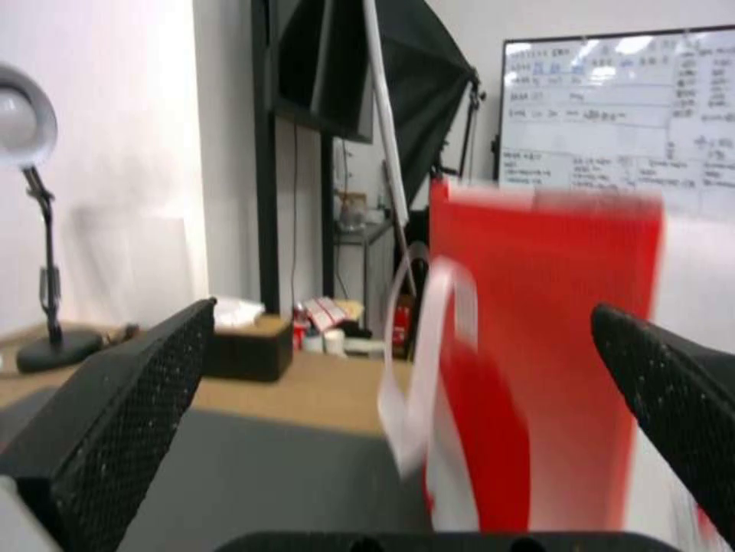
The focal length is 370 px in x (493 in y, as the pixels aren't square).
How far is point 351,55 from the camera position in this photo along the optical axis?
1258mm

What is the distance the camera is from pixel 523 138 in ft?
7.576

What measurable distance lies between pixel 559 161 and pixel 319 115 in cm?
183.5

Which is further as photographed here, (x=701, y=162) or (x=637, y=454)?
(x=701, y=162)

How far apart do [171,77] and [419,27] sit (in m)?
0.794

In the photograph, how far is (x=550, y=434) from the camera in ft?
0.581

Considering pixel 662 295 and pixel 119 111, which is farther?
pixel 119 111

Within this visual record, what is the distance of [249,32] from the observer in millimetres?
976

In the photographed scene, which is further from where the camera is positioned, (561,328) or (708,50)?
(708,50)

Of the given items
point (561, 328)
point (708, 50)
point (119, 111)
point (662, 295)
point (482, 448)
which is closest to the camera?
point (662, 295)

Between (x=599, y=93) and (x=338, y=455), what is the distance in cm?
239.0

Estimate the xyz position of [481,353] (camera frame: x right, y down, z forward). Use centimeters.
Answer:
(6.6, 3.2, 21.8)

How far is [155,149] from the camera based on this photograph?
84.3 centimetres

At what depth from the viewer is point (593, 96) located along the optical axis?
2.186 metres

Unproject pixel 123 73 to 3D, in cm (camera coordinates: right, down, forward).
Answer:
(-56.1, -35.5, 83.0)

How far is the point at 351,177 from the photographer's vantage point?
271.1cm

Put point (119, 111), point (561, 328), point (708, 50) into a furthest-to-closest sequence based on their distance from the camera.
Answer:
point (708, 50) > point (119, 111) > point (561, 328)

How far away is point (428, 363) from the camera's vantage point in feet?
0.745

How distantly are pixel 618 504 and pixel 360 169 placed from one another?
2.639 m

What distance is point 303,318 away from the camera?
4.209 ft

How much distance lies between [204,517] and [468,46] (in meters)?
2.544

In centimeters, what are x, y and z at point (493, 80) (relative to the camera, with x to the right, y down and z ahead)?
(80.5, -98.7, 240.1)

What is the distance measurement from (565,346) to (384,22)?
1188 millimetres
